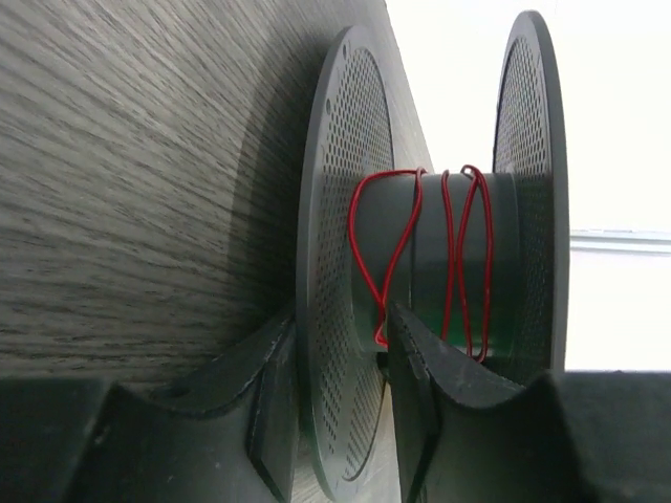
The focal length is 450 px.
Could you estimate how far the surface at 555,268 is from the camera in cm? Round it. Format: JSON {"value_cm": 11}
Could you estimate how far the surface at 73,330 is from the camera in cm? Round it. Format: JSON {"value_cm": 8}
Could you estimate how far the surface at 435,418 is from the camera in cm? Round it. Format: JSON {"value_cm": 6}
